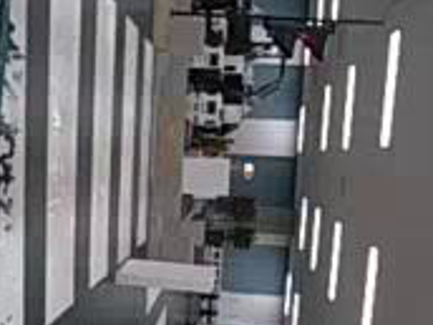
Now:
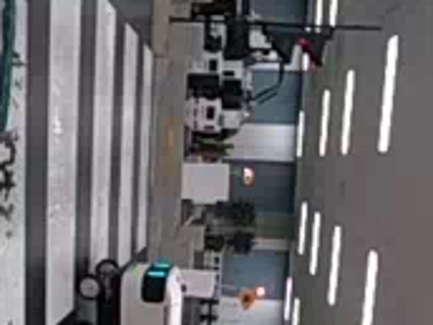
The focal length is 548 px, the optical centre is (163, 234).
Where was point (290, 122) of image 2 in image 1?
[291, 117]
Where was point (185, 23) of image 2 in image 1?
[186, 17]
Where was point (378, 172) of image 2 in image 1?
[380, 168]
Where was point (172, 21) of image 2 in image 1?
[173, 15]
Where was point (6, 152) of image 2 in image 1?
[5, 145]
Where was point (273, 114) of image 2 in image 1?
[274, 109]
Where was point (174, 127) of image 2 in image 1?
[175, 121]
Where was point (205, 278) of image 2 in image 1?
[204, 273]
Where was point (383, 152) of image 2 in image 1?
[385, 148]
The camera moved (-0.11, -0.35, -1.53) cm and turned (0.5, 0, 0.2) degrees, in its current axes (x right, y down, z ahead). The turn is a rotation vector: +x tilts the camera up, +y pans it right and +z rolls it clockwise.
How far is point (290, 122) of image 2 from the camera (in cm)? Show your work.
Same point in image 1: (291, 117)
Lens distortion: small
Without the rotation = (291, 117) rotated by (-0.5, 0, -0.2) degrees = (290, 122)
Parallax in x = 290 - 290 = 0 px, too small to triangulate
Estimated depth: about 1320.2 cm
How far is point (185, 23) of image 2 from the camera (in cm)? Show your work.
Same point in image 1: (186, 17)
Lens distortion: small
Without the rotation = (186, 17) rotated by (-0.5, 0, -0.2) degrees = (185, 22)
Parallax in y = 22 - 23 = -1 px, too small to triangulate
Estimated depth: about 638.4 cm
